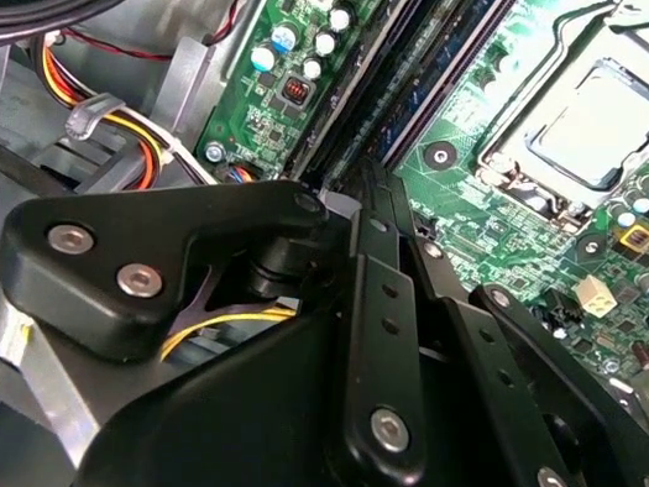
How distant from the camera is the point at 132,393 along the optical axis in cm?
7.2

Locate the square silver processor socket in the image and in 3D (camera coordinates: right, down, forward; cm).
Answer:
(600,127), at (9.6, -4.0, 16.4)

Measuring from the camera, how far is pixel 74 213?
8.1 centimetres

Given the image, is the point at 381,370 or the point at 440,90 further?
the point at 440,90

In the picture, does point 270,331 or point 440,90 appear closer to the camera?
point 270,331

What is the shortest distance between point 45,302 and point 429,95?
0.425ft

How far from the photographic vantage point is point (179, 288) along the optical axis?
7.8 centimetres

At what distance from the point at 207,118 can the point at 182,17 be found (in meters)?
0.037

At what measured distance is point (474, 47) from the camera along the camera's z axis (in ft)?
0.506

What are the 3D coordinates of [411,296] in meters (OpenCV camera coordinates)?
(0.017, 0.010, 0.098)

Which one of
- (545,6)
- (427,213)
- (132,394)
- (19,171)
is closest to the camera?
(132,394)

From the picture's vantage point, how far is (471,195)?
19.0 cm

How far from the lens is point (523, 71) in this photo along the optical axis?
161 millimetres

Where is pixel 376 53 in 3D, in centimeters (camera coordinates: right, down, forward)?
(1.7, -6.0, 15.3)

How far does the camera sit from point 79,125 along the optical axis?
153mm

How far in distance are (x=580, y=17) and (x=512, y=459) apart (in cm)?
14.1

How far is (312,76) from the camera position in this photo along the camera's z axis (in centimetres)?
15.9

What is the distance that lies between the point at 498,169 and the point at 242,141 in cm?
9.7
